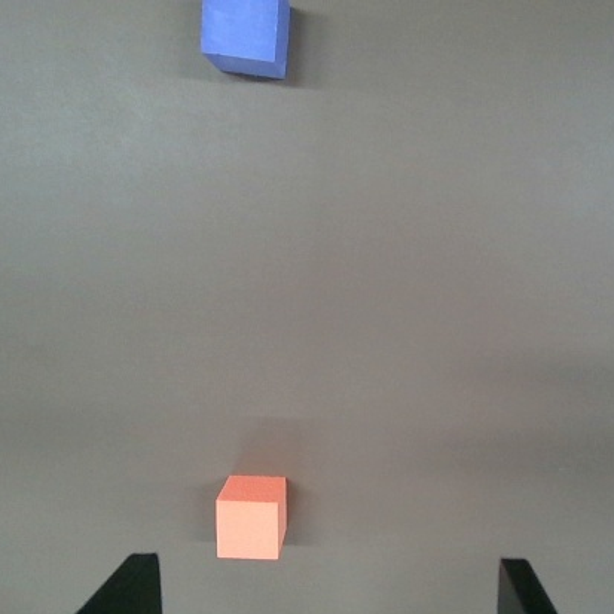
If the end effector should aim straight at the blue block at pixel (244,33), what in-plane move is needed?
(A) right: 89 mm, down: 285 mm
(B) left: 89 mm, up: 285 mm
(C) left: 89 mm, down: 285 mm
(D) right: 89 mm, up: 285 mm
Answer: B
How far are you from the orange block at pixel (251,501)? Measure from the fingertips.
(A) 423 mm
(B) 701 mm
Answer: A
Would the hand remain short of the blue block at pixel (244,33) following a 200 mm forward move along its axis?
(A) No
(B) Yes
Answer: B
